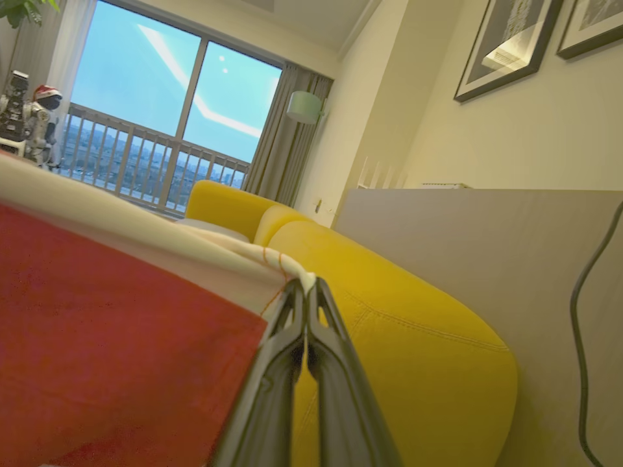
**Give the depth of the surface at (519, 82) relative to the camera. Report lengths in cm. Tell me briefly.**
The range from the camera to the surface at (519, 82) is 110.2 centimeters.

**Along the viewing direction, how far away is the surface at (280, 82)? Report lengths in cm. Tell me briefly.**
The z-distance from the camera to the surface at (280, 82) is 357.6 centimeters.

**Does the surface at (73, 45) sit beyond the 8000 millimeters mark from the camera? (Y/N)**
N

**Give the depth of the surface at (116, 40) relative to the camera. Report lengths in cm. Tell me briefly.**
The surface at (116, 40) lies at roughly 340.8 centimeters from the camera.

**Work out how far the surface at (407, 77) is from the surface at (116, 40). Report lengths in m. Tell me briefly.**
Going straight from the surface at (407, 77) to the surface at (116, 40) covers 3.313 meters.

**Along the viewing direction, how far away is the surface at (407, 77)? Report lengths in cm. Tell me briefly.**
The surface at (407, 77) appears at a camera distance of 166.9 centimeters.

